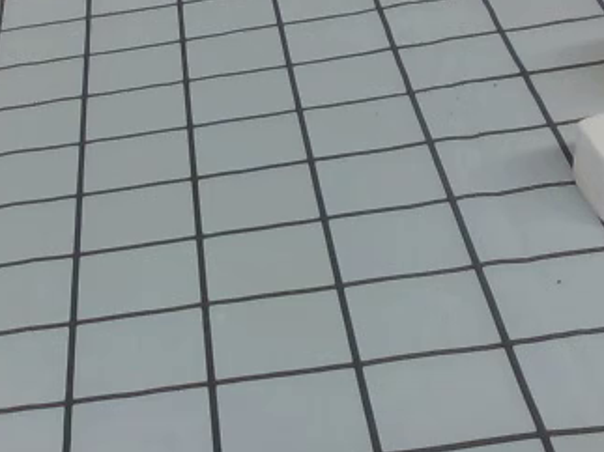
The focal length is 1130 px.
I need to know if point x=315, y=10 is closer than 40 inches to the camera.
yes
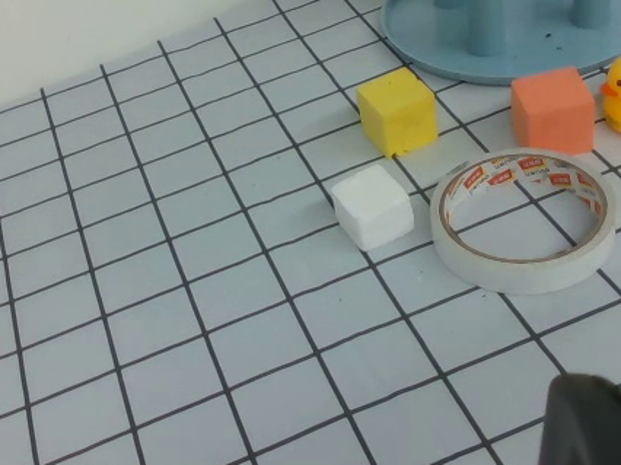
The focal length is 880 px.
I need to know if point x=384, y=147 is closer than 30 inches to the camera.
yes
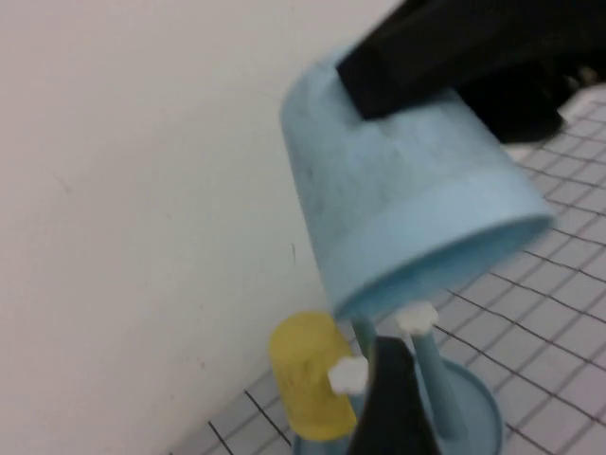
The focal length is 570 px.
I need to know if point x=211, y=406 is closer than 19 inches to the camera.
no
